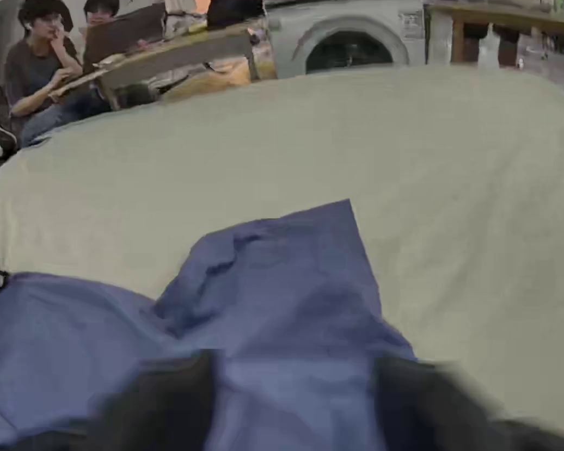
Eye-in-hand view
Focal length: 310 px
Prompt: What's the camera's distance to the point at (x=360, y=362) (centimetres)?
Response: 19.7 centimetres

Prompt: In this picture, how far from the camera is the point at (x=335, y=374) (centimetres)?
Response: 19.6 centimetres

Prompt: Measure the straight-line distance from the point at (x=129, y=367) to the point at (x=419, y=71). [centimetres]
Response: 88.6 centimetres

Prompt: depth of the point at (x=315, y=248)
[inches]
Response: 10.7 inches

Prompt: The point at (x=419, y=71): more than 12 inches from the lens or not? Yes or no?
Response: yes

